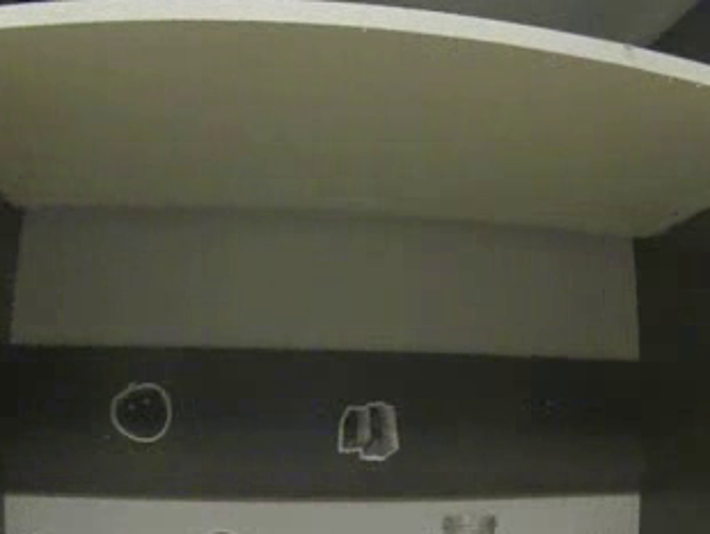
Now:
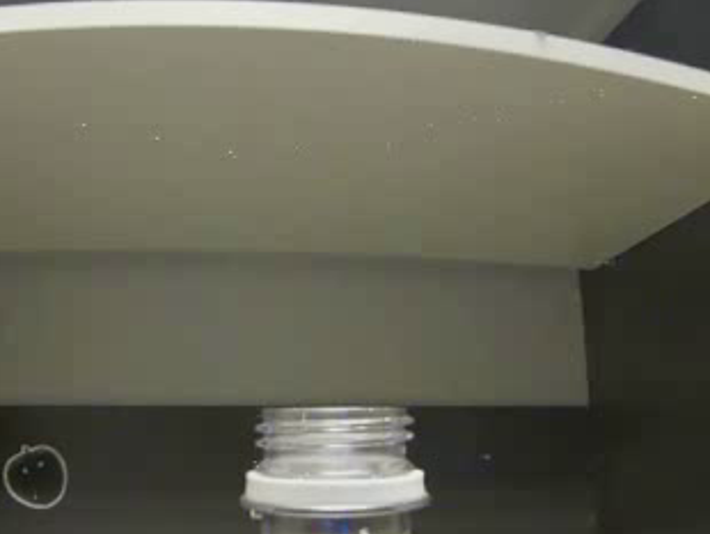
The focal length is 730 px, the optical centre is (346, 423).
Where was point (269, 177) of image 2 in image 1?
[371, 150]
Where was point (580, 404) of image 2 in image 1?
[632, 359]
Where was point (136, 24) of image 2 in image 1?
[285, 19]
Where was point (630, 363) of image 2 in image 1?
[678, 324]
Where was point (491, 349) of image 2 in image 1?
[553, 309]
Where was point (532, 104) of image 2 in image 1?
[611, 100]
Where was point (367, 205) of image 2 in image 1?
[453, 177]
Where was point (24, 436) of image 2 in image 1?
[130, 375]
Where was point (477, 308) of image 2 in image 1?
[541, 271]
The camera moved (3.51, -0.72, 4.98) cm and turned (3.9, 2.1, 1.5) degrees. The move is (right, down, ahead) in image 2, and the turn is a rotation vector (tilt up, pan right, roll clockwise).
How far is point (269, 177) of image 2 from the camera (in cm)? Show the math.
Same point in image 1: (371, 150)
Lens distortion: too large to triangulate
Depth by eye ~ 35.8 cm
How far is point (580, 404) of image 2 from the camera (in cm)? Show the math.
Same point in image 1: (632, 359)
Lens distortion: too large to triangulate
Depth by eye ~ 50.8 cm
